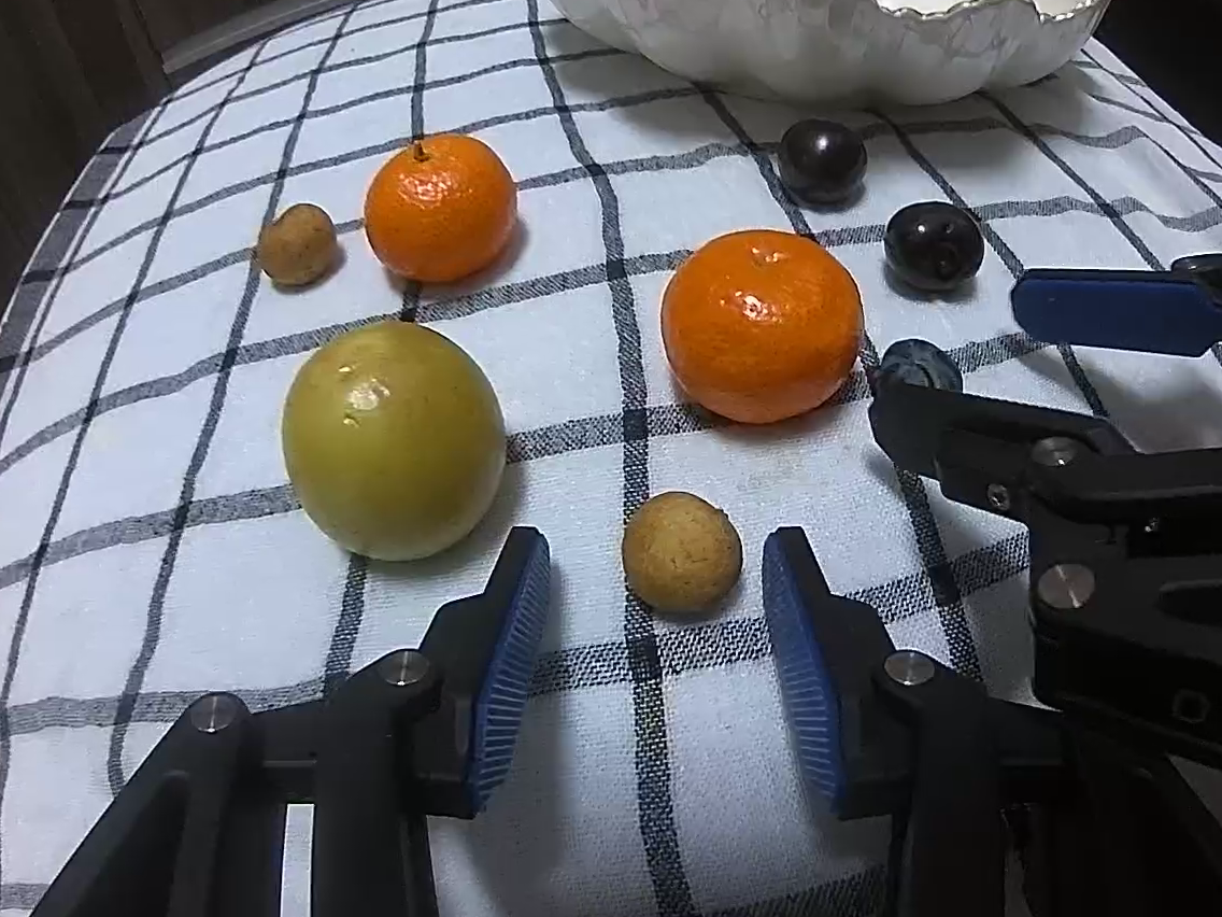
1. What depth would a depth sensor at the camera report for the small round tan fruit at [680, 551] in cm? Answer in a sentence.
That's 11.3 centimetres.
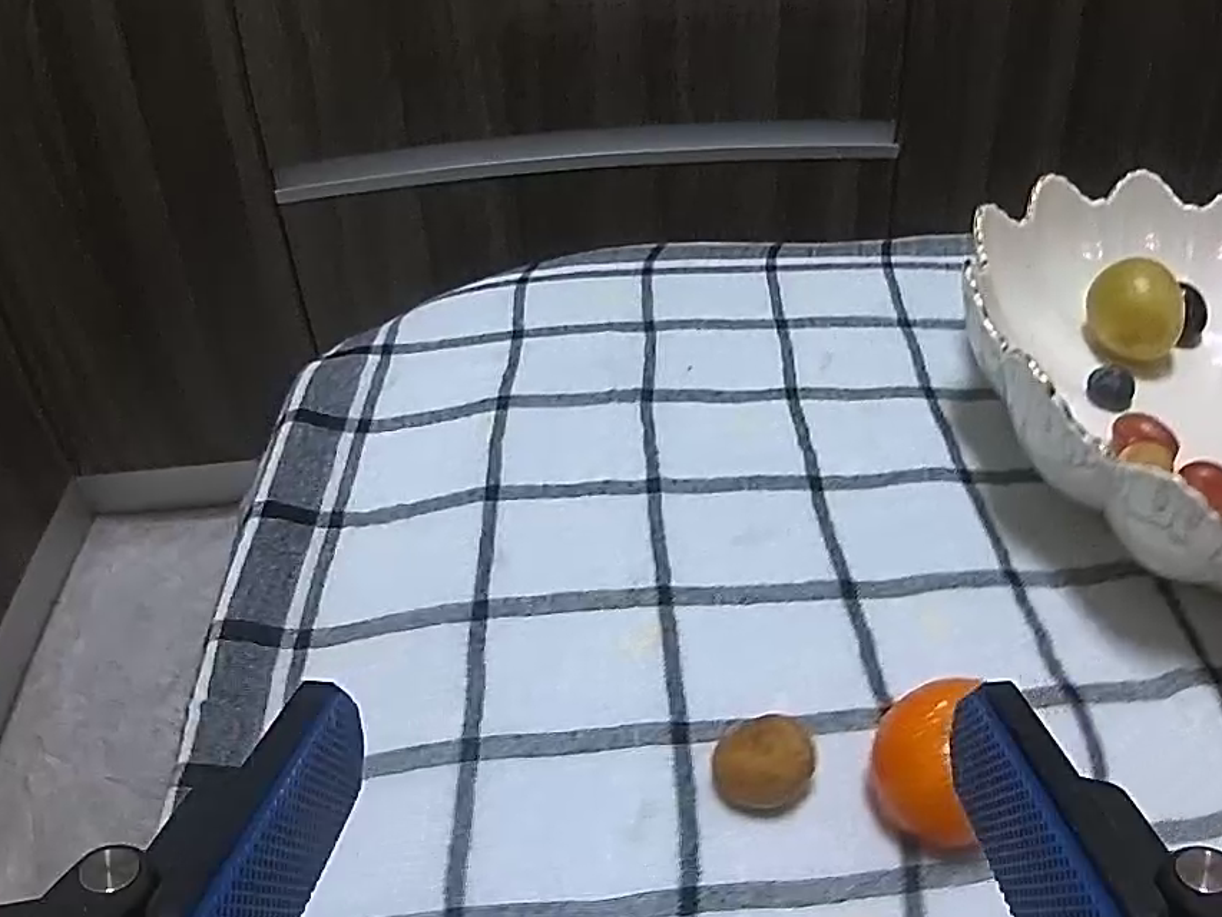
2. What depth would a depth sensor at the camera report for the small brown fruit at [764, 762] in cm? Answer in a sentence.
That's 21.9 centimetres.
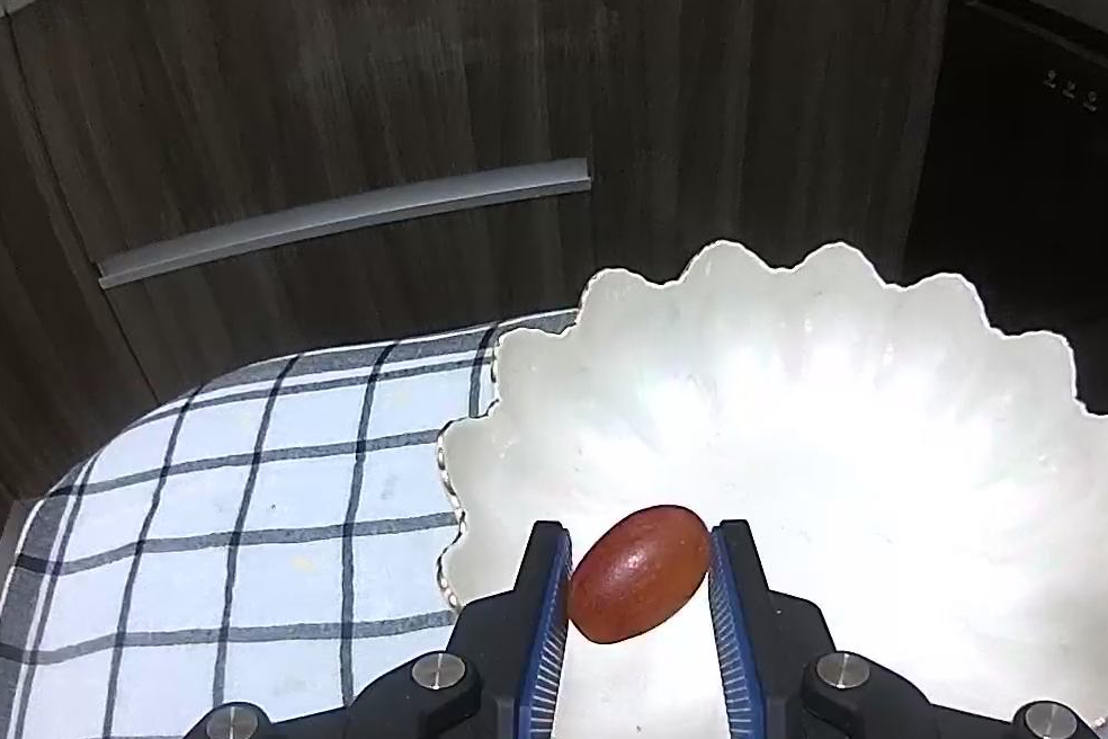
3. What depth would a depth sensor at the camera report for the checked cloth at [220, 501] in cm? Answer in a sentence.
That's 30.5 centimetres.
